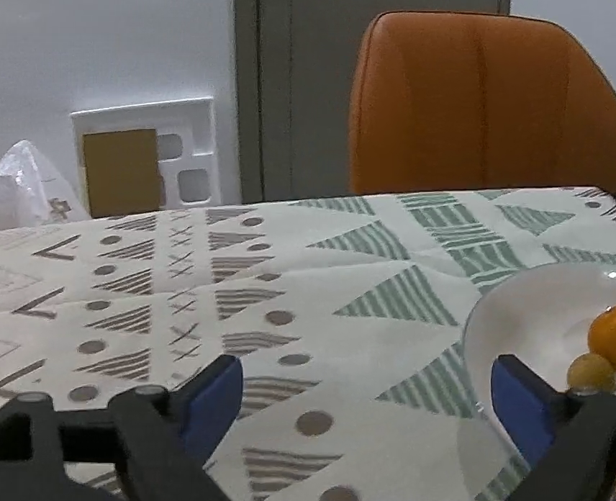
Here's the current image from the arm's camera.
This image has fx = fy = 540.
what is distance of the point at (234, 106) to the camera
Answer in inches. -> 63.7
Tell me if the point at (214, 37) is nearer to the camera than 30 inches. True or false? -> False.
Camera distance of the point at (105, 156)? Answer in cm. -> 157.1
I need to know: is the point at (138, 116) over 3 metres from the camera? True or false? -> False.
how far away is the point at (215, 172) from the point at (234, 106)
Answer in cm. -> 21.9
